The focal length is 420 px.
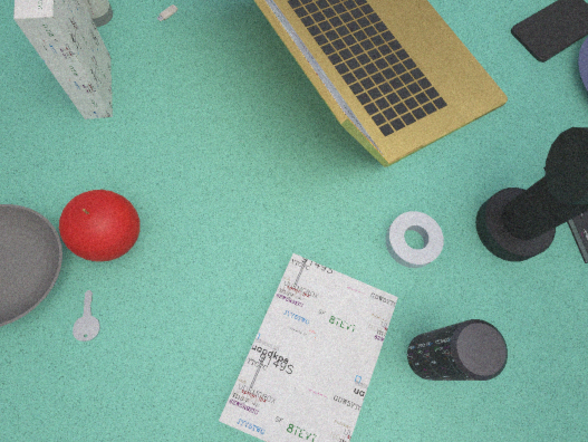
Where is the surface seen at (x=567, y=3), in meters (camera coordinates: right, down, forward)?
(0.456, -0.362, 0.690)

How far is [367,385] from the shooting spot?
0.462 meters

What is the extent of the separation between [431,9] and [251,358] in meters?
0.582

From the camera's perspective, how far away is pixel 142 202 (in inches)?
21.01

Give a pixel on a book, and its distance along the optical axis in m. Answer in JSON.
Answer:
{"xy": [311, 363], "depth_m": 0.467}

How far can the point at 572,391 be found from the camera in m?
0.480

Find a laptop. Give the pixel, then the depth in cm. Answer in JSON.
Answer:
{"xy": [377, 56], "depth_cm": 62.0}

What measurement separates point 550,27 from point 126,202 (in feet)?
2.272

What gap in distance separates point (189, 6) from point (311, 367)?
54.2 cm

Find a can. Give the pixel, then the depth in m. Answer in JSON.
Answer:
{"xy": [459, 352], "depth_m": 0.359}

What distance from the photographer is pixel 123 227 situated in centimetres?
46.0

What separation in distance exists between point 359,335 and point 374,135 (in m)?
0.267

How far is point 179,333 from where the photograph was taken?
0.481 metres

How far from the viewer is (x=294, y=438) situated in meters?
0.440

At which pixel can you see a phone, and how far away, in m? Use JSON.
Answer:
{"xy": [557, 27], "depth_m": 0.671}

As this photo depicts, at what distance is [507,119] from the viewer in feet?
2.004

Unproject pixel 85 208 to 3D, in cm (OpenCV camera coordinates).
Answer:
(-21.4, -1.3, 45.0)

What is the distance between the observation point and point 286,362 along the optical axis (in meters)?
0.466
